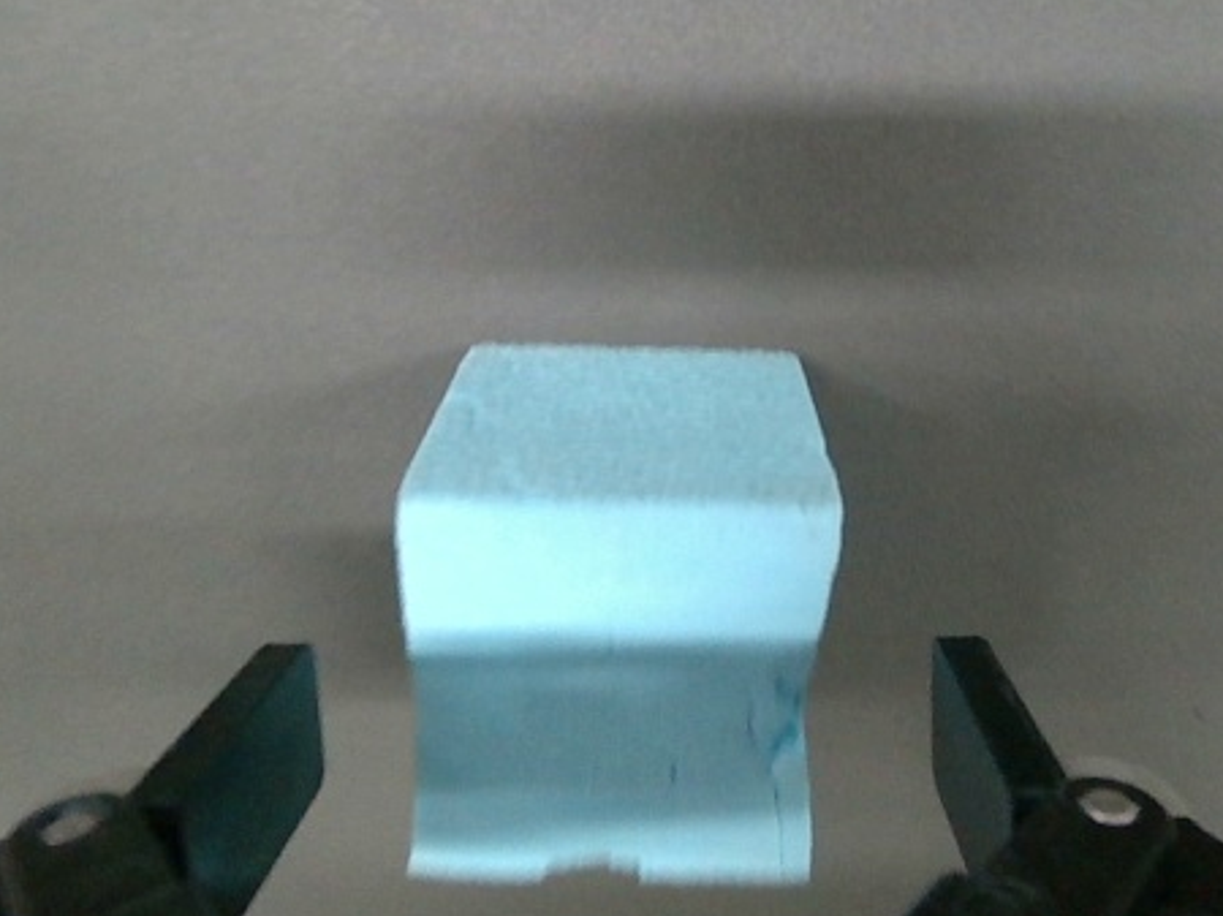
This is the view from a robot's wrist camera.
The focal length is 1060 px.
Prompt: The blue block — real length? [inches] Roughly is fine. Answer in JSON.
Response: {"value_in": 3}

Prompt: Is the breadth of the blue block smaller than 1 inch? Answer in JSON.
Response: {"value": false}

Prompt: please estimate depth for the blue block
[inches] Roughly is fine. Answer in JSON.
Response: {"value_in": 5}

